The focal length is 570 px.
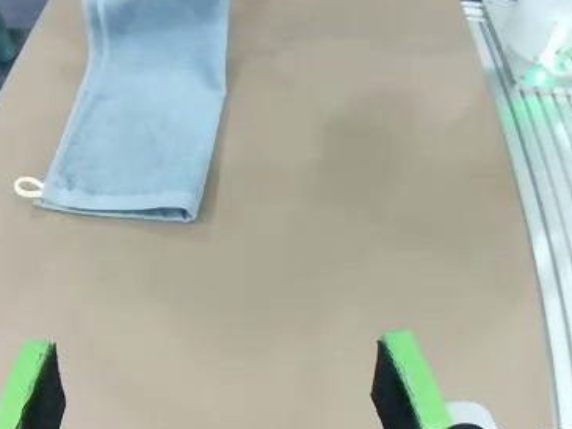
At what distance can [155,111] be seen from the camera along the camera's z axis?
0.607 m

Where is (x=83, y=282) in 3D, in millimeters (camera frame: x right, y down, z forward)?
(-181, 63, 488)

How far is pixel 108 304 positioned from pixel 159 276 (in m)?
0.052

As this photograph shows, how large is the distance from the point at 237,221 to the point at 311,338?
0.135 metres

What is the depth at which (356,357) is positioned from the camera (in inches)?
18.07

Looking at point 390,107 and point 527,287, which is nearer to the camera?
point 527,287

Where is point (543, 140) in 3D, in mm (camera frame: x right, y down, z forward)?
(388, -107, 793)

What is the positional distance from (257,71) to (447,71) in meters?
0.232

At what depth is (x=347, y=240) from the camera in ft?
1.720

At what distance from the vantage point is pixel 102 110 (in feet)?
1.995

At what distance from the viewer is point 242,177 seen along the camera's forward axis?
561 mm

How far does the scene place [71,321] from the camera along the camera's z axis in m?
0.465

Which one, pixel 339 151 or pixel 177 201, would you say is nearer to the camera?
pixel 177 201

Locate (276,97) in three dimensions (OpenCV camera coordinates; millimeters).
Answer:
(-9, -130, 626)

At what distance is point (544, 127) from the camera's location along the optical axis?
80.8 centimetres

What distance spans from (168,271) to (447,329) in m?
0.251

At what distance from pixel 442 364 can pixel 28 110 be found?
0.521 metres

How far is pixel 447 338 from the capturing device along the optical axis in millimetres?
470

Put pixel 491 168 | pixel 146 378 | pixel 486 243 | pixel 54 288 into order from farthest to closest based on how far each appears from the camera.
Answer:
pixel 491 168, pixel 486 243, pixel 54 288, pixel 146 378

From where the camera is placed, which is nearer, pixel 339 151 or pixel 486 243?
pixel 486 243

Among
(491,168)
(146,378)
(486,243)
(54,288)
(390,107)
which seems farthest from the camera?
(390,107)

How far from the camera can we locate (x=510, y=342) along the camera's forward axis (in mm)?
468

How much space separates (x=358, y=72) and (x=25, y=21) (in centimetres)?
201.6
